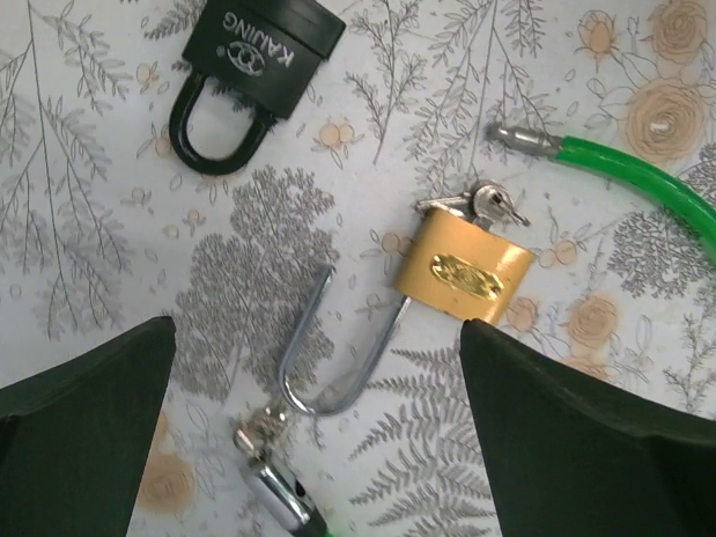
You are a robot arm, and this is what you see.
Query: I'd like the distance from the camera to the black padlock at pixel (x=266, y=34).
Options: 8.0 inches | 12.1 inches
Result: 8.0 inches
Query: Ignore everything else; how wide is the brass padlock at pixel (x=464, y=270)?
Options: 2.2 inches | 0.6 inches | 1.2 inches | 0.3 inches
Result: 2.2 inches
